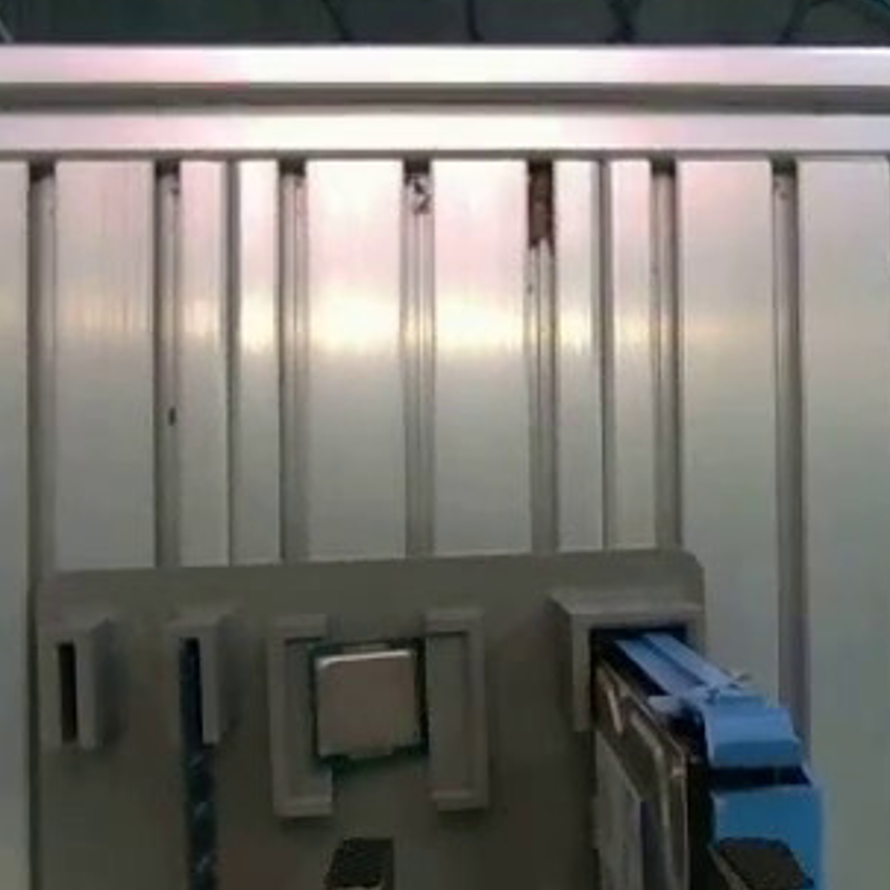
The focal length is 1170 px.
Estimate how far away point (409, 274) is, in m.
0.379
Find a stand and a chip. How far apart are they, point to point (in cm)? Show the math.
Stand: at (133, 615), depth ~ 35.8 cm
Chip: at (371, 709), depth ~ 35.2 cm
Gap across the image ~ 7.9 cm
Depth gap = 35.8 - 35.2 = 0.6 cm
Straight-line distance = sqrt(gap across the image**2 + depth gap**2) = sqrt(7.9**2 + 0.6**2) = 7.9 cm
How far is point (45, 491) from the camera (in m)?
0.371
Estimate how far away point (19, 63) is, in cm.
36.9
